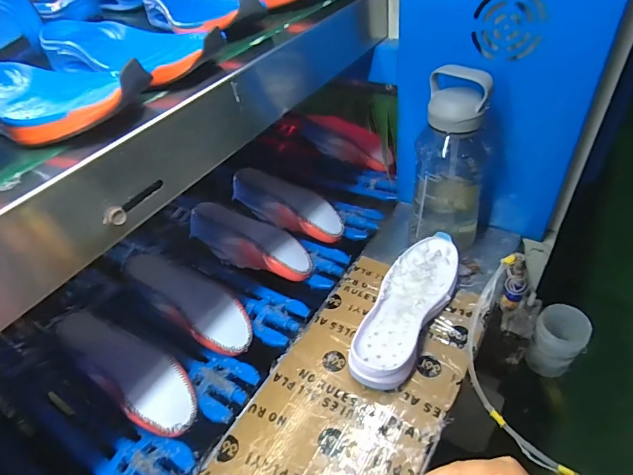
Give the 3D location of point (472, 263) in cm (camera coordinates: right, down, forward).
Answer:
(27.6, 4.6, 70.7)

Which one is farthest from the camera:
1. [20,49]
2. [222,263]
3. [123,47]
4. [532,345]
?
[222,263]

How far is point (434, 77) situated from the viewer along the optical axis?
0.579 metres

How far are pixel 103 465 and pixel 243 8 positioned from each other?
63.3 cm

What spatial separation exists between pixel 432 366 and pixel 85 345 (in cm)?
51.6

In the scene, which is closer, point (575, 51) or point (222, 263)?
point (575, 51)

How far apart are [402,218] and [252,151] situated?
1.611ft

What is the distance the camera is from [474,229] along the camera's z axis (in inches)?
28.69

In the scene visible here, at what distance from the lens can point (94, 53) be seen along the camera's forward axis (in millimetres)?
484

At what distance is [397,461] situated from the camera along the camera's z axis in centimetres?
48.2

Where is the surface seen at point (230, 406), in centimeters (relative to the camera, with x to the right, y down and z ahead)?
(-12.9, 25.4, 60.2)

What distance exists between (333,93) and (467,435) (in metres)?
0.994

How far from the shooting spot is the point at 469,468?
1.001 ft

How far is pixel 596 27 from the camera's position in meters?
0.485

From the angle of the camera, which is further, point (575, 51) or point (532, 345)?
point (532, 345)

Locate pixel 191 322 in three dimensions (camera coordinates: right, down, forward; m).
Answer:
(-0.204, 0.139, 0.652)

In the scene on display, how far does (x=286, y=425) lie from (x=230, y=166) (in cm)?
74.7

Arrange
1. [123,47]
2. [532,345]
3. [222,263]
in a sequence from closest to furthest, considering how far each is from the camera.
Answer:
[123,47], [532,345], [222,263]

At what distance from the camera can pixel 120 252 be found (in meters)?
0.892

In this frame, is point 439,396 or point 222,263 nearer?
point 439,396

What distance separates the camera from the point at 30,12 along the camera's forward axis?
546 millimetres

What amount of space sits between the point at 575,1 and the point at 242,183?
640mm

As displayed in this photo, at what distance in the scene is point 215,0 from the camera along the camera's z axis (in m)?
0.601
